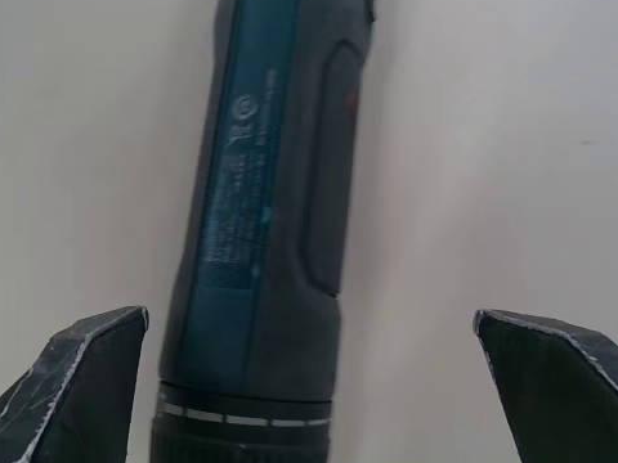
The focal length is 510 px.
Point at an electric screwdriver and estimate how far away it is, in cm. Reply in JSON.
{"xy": [252, 327], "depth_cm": 9.3}
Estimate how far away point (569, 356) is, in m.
0.07
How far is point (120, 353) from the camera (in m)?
0.09
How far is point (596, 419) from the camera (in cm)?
6.8
